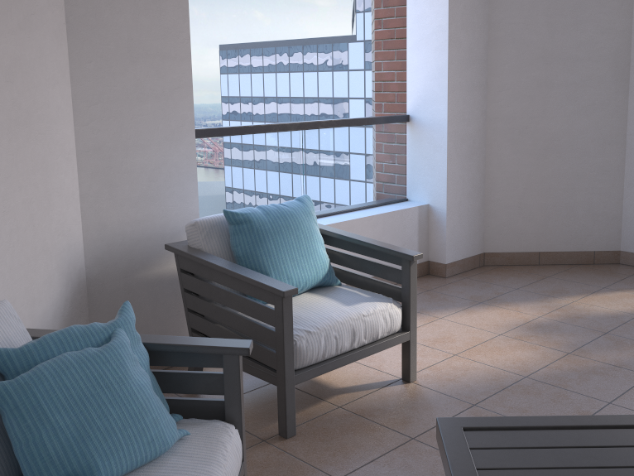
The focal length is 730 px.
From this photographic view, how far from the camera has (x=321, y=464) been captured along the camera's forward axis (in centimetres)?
265

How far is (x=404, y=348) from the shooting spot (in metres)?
3.30

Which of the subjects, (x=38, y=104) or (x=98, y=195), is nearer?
(x=38, y=104)

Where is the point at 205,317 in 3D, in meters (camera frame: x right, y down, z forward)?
(-0.48, 0.34, 3.21)

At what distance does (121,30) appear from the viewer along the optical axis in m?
3.15

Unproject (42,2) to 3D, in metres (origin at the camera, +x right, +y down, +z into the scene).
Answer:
(-1.03, -0.88, 2.76)

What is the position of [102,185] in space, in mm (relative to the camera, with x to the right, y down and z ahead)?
(-925, -226, 3201)

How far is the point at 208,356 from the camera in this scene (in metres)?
2.17

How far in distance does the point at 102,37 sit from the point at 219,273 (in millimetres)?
1116

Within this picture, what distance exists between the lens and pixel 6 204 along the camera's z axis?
248 centimetres

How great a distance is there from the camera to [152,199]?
3377 mm

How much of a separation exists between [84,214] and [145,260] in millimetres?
367

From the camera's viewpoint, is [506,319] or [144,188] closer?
[144,188]

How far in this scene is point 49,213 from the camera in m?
2.83

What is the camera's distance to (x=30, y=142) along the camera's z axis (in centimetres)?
266

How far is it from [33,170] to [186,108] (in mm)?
920

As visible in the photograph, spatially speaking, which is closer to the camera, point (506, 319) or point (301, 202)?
point (301, 202)

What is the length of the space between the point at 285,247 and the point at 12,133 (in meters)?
1.19

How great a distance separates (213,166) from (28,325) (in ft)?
5.19

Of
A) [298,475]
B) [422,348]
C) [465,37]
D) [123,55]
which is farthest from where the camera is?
[465,37]

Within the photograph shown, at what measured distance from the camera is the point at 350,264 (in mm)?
3521

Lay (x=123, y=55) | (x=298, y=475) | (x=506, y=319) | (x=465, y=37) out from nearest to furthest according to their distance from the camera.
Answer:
(x=298, y=475)
(x=123, y=55)
(x=506, y=319)
(x=465, y=37)

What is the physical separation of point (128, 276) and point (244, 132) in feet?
3.73
